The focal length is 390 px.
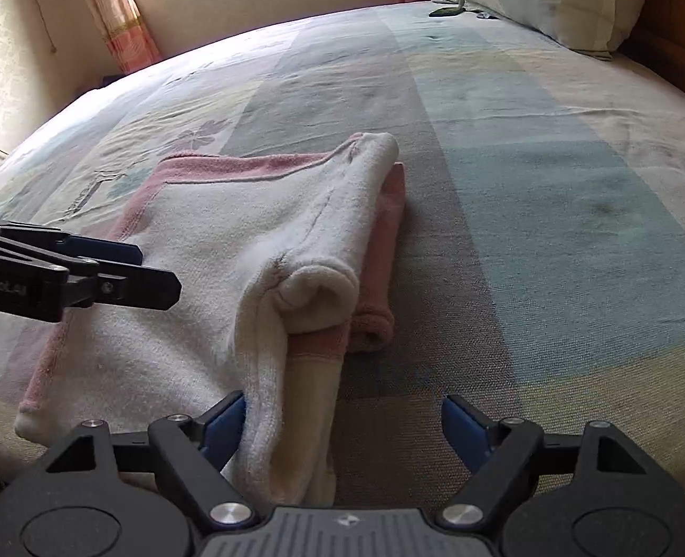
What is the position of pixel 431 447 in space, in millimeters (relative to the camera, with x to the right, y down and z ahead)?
(40, 75, 161)

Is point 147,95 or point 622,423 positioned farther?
point 147,95

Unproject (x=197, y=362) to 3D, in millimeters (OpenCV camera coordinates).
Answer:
(-66, 38, 168)

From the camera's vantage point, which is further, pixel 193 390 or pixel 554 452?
pixel 193 390

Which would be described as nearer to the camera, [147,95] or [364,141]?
[364,141]

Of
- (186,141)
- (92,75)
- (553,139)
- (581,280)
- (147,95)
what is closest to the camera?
(581,280)

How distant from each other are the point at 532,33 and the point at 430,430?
0.849 m

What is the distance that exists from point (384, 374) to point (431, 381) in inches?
0.94

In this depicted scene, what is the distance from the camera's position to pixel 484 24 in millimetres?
737

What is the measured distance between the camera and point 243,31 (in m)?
2.143

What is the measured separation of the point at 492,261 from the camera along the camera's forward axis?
230 mm

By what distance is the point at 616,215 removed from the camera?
0.234m

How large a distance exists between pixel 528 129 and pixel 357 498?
36.0 cm

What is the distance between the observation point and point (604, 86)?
413 millimetres

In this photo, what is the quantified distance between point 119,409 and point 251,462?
0.290 ft

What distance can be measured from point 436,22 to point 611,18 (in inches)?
18.24

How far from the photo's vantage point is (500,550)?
44 mm

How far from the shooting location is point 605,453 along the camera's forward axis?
0.228ft

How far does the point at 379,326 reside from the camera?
191mm

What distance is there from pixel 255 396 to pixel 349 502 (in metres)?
0.071

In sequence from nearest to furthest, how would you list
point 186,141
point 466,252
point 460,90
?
point 466,252 → point 460,90 → point 186,141

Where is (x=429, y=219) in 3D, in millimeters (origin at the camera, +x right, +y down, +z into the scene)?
(61, -42, 270)

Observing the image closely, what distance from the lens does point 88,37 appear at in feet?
6.370
